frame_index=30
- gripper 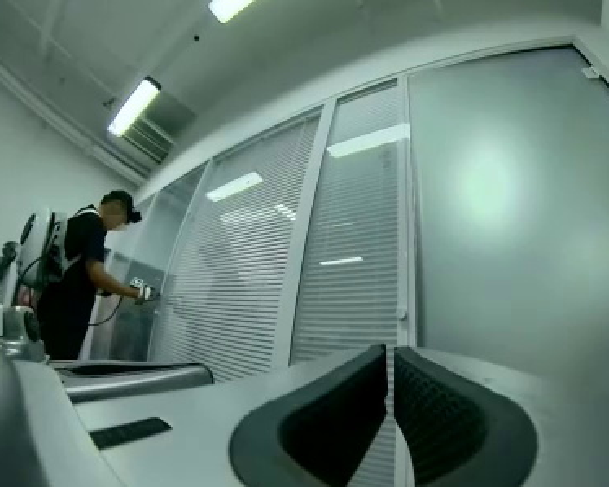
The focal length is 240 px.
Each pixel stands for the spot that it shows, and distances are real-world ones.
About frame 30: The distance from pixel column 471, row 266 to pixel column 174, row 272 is 1.74 meters.
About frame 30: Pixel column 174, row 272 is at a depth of 1.68 meters.
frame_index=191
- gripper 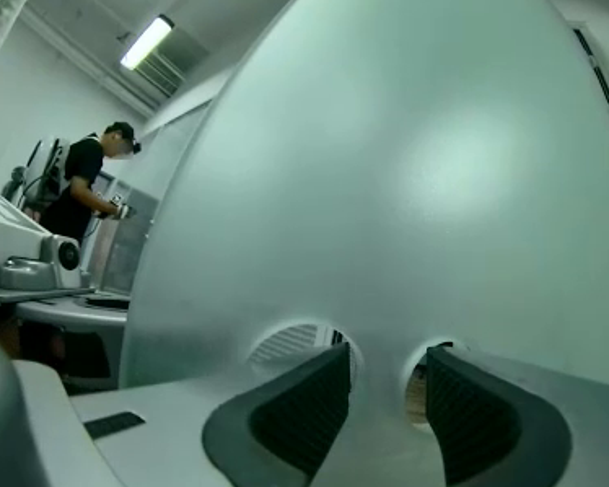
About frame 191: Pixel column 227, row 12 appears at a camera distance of 2.47 meters.
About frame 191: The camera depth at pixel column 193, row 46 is 3.16 meters.
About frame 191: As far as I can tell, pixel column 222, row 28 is 2.73 meters from the camera.
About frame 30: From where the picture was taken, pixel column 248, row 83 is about 2.66 meters away.
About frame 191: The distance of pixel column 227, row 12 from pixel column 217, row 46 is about 0.64 meters.
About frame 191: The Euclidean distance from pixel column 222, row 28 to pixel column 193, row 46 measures 0.74 meters.
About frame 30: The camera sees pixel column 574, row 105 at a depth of 0.46 meters.
